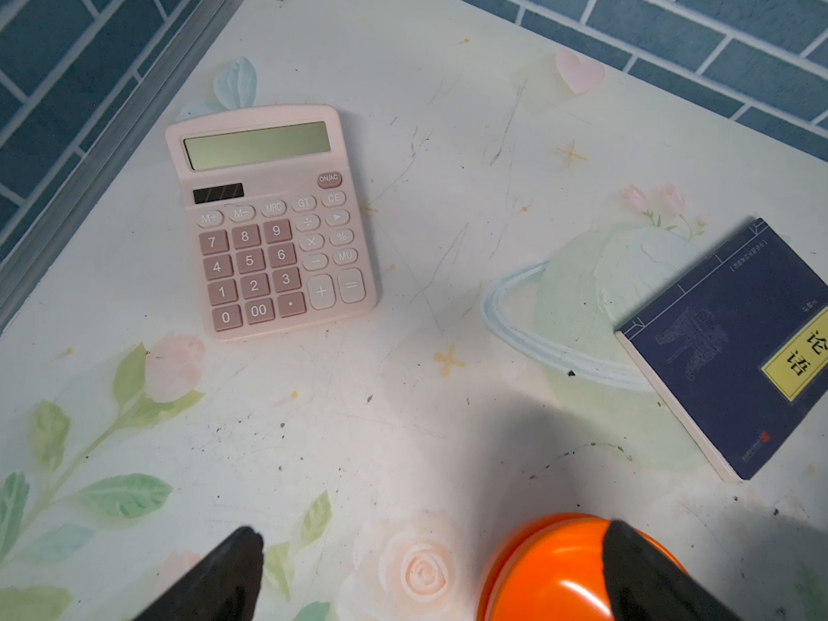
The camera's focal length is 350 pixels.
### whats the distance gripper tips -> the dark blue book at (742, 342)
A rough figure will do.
About 311 millimeters

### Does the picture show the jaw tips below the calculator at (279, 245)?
Yes

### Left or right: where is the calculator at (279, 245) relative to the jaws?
Left

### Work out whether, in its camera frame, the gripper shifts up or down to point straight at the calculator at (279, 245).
Up

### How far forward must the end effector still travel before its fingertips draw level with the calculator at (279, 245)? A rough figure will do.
About 179 millimeters

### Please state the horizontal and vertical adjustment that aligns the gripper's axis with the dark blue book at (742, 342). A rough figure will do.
Right 248 millimeters and down 52 millimeters

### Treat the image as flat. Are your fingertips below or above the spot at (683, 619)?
Above

